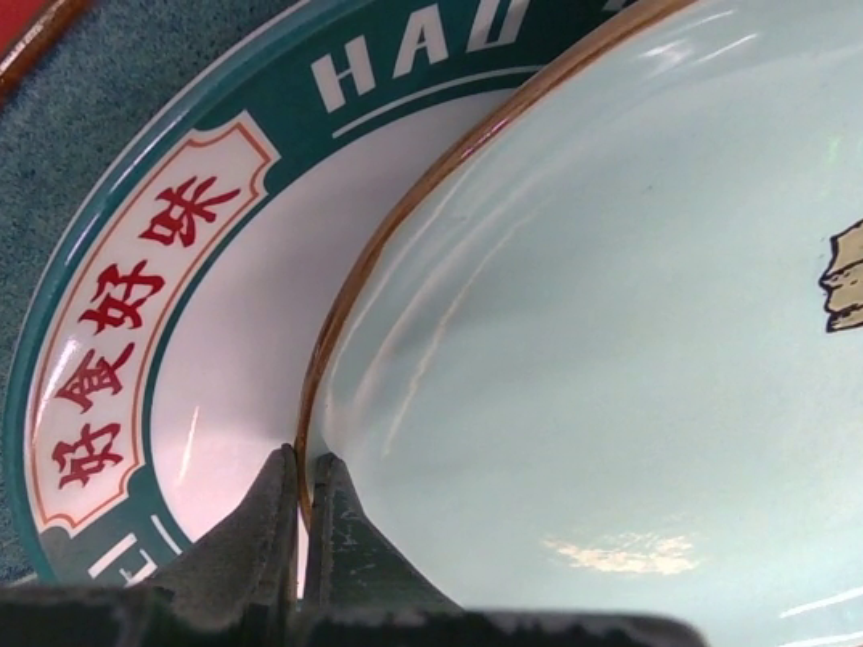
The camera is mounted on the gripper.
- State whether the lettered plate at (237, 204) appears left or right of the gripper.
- left
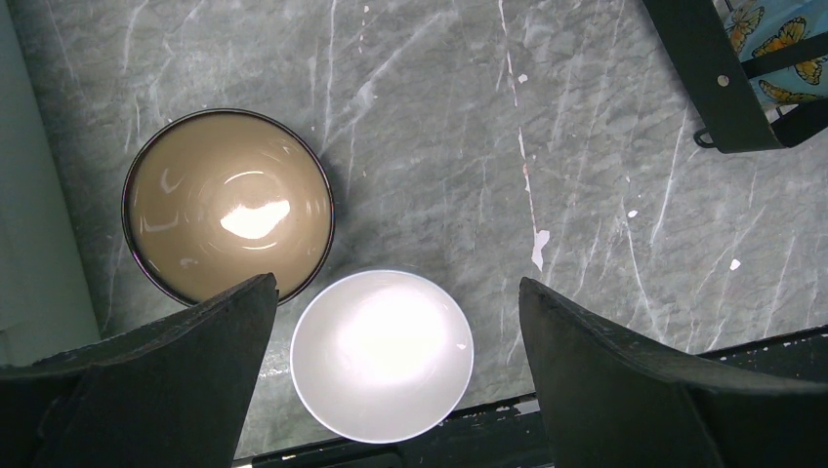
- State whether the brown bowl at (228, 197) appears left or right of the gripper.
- left
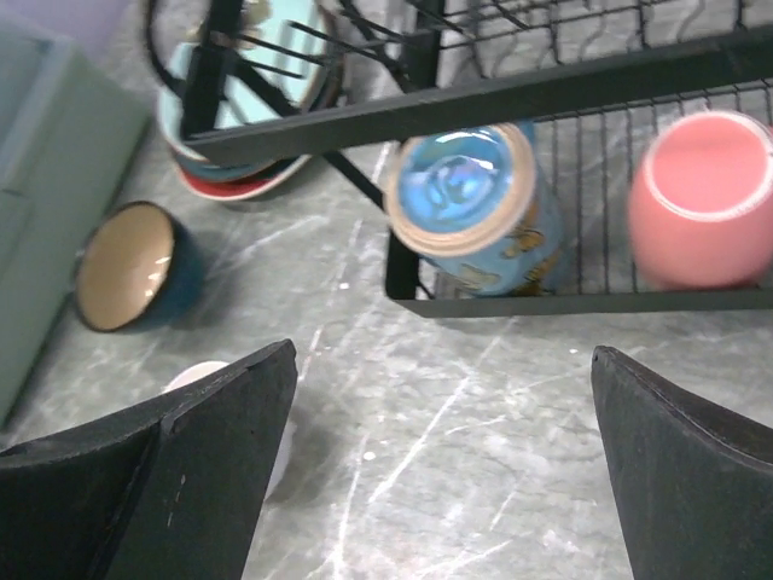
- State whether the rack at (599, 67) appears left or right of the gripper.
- right
